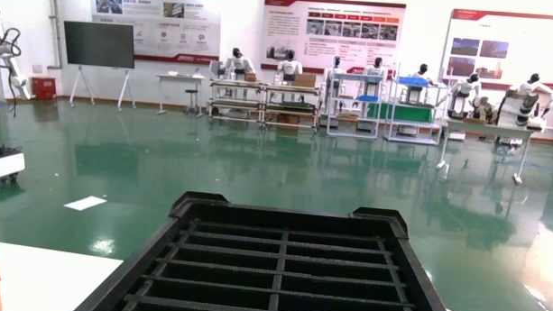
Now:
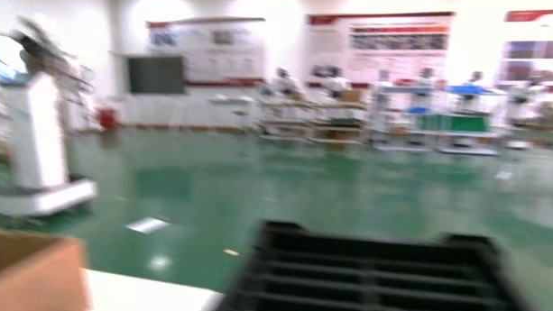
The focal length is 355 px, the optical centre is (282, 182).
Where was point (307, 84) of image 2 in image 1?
[261, 65]
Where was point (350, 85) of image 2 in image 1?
[304, 69]
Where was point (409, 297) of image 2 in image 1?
[319, 263]
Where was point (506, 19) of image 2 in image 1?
[452, 16]
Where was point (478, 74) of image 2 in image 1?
[424, 67]
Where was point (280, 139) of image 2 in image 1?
[231, 120]
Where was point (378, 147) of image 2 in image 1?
[329, 132]
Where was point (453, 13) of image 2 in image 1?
[405, 6]
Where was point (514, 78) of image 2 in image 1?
[456, 74]
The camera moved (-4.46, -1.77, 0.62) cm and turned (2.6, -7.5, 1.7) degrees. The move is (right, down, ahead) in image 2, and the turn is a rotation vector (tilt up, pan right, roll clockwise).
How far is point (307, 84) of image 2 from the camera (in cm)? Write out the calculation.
Same point in image 1: (261, 65)
Lens distortion: small
Without the rotation = (261, 65) rotated by (-2.6, 7.5, -1.7) degrees = (304, 83)
Shift in x = 304 - 307 = -3 px, too small to triangulate
Depth by eye ≈ 649.4 cm
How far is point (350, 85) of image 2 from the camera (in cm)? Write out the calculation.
Same point in image 1: (304, 69)
Lens distortion: small
Without the rotation = (304, 69) rotated by (-2.6, 7.5, -1.7) degrees = (348, 84)
Shift in x = 348 - 350 = -2 px, too small to triangulate
Depth by eye ≈ 631.5 cm
